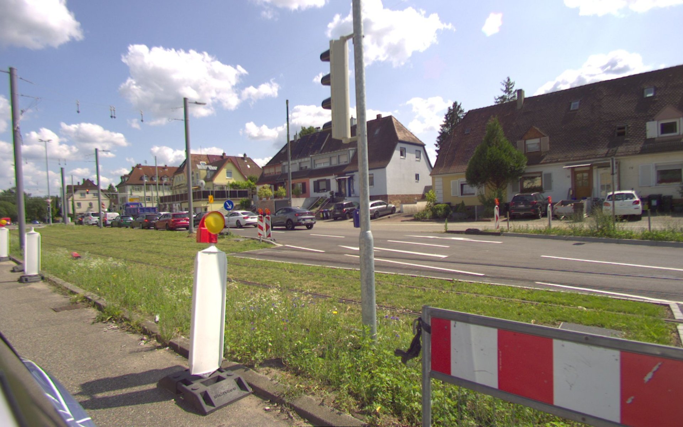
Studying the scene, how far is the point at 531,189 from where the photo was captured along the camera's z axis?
26.1 m

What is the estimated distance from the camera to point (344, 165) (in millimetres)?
39709

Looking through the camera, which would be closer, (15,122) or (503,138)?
(15,122)

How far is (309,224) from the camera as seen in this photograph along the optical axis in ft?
77.7

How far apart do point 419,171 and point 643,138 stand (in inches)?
787

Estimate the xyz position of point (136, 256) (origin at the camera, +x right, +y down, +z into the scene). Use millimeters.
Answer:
(-8000, 1712, 14219)

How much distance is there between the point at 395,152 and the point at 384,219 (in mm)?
8778

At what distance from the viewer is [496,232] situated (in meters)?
15.4

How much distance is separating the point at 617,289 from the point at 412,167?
33.3 metres

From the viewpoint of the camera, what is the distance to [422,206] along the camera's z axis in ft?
116

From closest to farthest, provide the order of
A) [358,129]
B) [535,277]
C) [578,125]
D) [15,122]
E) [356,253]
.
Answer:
[358,129] → [535,277] → [356,253] → [15,122] → [578,125]

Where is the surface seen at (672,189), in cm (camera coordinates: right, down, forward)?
(2000, -134, 2112)

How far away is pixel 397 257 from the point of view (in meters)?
10.9

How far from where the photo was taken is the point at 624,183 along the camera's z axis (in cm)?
2260

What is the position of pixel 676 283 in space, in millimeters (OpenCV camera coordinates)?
(6081, 1237, 6346)

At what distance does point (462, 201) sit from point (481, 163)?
554 centimetres

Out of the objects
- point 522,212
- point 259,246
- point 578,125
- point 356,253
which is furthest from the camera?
point 578,125

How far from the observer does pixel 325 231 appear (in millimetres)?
23057

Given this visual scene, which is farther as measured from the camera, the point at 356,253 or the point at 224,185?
the point at 224,185

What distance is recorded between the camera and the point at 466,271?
27.5 feet

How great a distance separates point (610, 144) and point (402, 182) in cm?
1783

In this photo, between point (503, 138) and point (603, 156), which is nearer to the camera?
point (603, 156)

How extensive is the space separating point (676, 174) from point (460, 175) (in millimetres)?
14079
